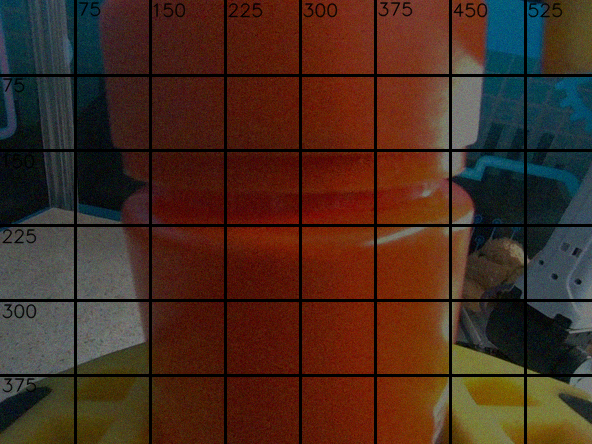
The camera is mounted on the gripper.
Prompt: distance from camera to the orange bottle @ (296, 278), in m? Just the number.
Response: 0.042

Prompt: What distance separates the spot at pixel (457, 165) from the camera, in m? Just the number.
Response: 0.051

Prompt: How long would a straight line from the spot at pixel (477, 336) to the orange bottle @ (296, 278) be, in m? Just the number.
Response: 0.584

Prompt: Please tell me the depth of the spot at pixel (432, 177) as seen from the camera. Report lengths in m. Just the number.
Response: 0.048

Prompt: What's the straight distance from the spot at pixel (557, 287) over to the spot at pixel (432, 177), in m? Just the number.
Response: 0.375

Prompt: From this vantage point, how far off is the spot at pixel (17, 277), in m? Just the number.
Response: 0.492

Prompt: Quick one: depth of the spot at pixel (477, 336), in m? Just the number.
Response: 0.533

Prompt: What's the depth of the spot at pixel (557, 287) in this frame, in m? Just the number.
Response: 0.337

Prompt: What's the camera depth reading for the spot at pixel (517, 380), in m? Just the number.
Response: 0.065

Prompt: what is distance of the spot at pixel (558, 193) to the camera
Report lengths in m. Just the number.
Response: 0.629

